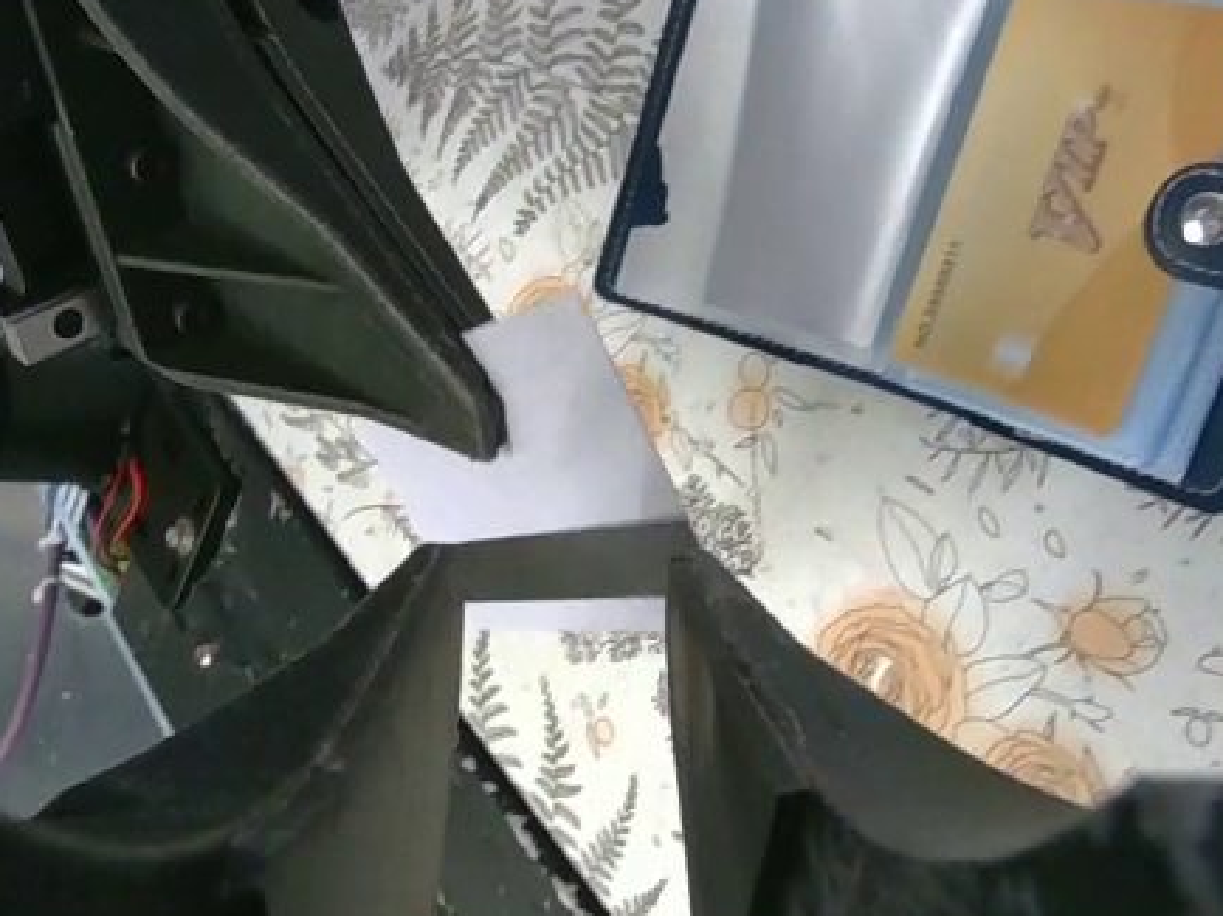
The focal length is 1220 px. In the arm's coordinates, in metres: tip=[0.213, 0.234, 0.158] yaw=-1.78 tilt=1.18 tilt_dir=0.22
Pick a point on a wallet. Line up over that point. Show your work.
Wallet: pixel (1001, 164)
Where the gripper would land: (1078, 567)
Offset right in the picture ≈ -0.006 m
Offset up in the picture ≈ 0.086 m
Picture right, in the arm's axes = (cos(yaw), sin(yaw)) = (cos(-1.78), sin(-1.78)) = (-0.208, -0.978)
Picture up, in the arm's axes = (-sin(yaw), cos(yaw)) = (0.978, -0.208)
Move = offset right · picture right + offset up · picture up = -0.006 · (-0.208, -0.978) + 0.086 · (0.978, -0.208) = (0.085, -0.012) m
Target = tip + move = (0.213, 0.234) + (0.085, -0.012) = (0.298, 0.222) m
Length of the move = √(0.085² + (-0.012)²) = 0.086 m
Lined up before moving (within 0.02 m)? 0.086 ≥ 0.02, so no
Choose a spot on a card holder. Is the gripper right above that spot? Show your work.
Card holder: pixel (770, 235)
Where the gripper would land: (1078, 567)
Offset right in the picture ≈ -0.050 m
Offset up in the picture ≈ 0.074 m
Picture right, in the arm's axes = (cos(yaw), sin(yaw)) = (cos(-1.78), sin(-1.78)) = (-0.208, -0.978)
Picture up, in the arm's axes = (-sin(yaw), cos(yaw)) = (0.978, -0.208)
Move = offset right · picture right + offset up · picture up = -0.050 · (-0.208, -0.978) + 0.074 · (0.978, -0.208) = (0.083, 0.034) m
Target = tip + move = (0.213, 0.234) + (0.083, 0.034) = (0.296, 0.268) m
Length of the move = √(0.083² + 0.034²) = 0.090 m
Lined up (within 0.02 m)? 0.090 ≥ 0.02, so no
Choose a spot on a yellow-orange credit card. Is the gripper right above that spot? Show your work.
Yellow-orange credit card: pixel (1117, 83)
Where the gripper would land: (1078, 567)
Offset right in the picture ≈ 0.019 m
Offset up in the picture ≈ 0.097 m
Picture right, in the arm's axes = (cos(yaw), sin(yaw)) = (cos(-1.78), sin(-1.78)) = (-0.208, -0.978)
Picture up, in the arm's axes = (-sin(yaw), cos(yaw)) = (0.978, -0.208)
Move = offset right · picture right + offset up · picture up = 0.019 · (-0.208, -0.978) + 0.097 · (0.978, -0.208) = (0.091, -0.039) m
Target = tip + move = (0.213, 0.234) + (0.091, -0.039) = (0.304, 0.195) m
Length of the move = √(0.091² + (-0.039)²) = 0.099 m
Lined up (within 0.02 m)? 0.099 ≥ 0.02, so no
